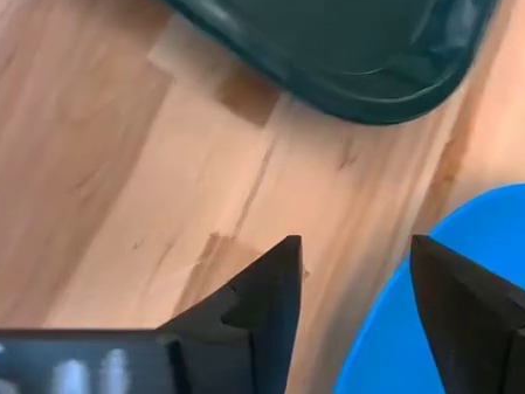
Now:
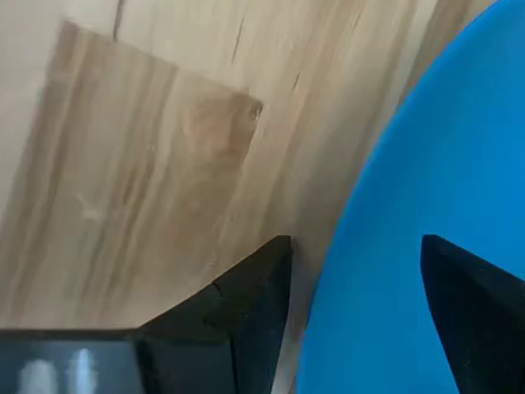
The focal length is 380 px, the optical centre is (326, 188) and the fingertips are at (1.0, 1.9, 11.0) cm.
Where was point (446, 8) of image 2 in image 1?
[429, 205]
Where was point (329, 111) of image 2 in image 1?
[349, 274]
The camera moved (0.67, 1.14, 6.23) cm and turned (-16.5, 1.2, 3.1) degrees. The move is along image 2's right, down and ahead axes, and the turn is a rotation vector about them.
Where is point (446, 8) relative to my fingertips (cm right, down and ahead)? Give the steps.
Same point in image 1: (429, 205)
Lens distortion: small
Corrected for the turn = (429, 205) rotated by (16.5, -1.2, -3.1) degrees = (421, 88)
Parallax in y = 88 - 8 = 80 px
Pixels from centre = 88 - 188 = -100 px
Depth = (focal length · move down - pixels from centre · move ahead) / parallax = (380 · 1.14 - (-100) · 6.23) / 80 = (433.2 - (-623)) / 80 = 1056.2 / 80 = 13.2 cm
Right of the camera = (x - centre x) · depth / focal length = (446 - 326) · 13.2 / 380 = 4.2 cm
Down from the camera = (y - centre y) · depth / focal length = (8 - 188) · 13.2 / 380 = -6.3 cm
Offset = (right, down, depth) - fingertips = (4.2, -6.3, 13.2) - (1.0, 1.9, 11.0) = (3.2, -8.2, 2.2) cm
Between the fingers? no
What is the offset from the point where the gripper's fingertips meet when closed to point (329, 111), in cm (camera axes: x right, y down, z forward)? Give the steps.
Same point in image 1: (349, 274)
Lens distortion: small
Corrected for the turn = (349, 274) rotated by (16.5, -1.2, -3.1) degrees = (342, 162)
Parallax in y = 162 - 111 = 51 px
Pixels from centre = 162 - 188 = -26 px
Depth = (focal length · move down - pixels from centre · move ahead) / parallax = (380 · 1.14 - (-26) · 6.23) / 51 = (433.2 - (-161.98)) / 51 = 595.18 / 51 = 11.7 cm
Right of the camera = (x - centre x) · depth / focal length = (329 - 326) · 11.7 / 380 = 0.1 cm
Down from the camera = (y - centre y) · depth / focal length = (111 - 188) · 11.7 / 380 = -2.4 cm
Offset = (right, down, depth) - fingertips = (0.1, -2.4, 11.7) - (1.0, 1.9, 11.0) = (-0.9, -4.3, 0.7) cm
Between the fingers? no
